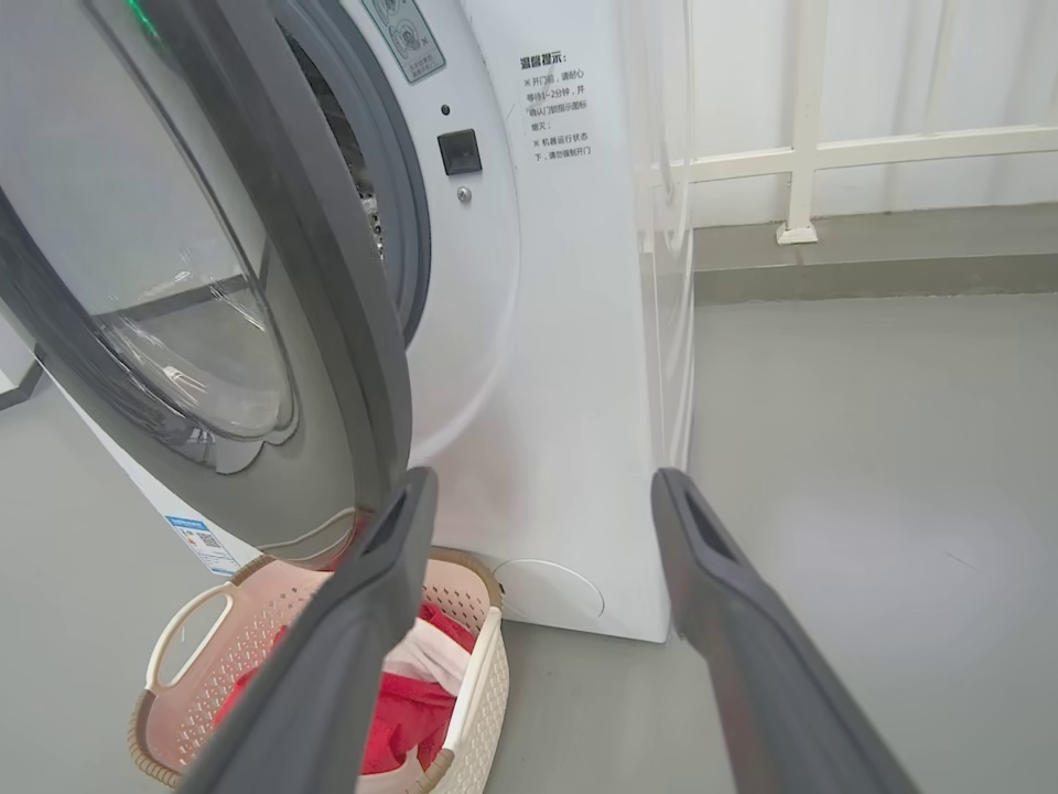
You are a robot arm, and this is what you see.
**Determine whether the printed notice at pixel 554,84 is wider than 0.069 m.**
Nope

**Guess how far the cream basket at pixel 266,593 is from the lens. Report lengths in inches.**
22.5

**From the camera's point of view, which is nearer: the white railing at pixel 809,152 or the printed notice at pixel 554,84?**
printed notice

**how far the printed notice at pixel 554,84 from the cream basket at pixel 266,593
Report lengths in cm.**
54.4

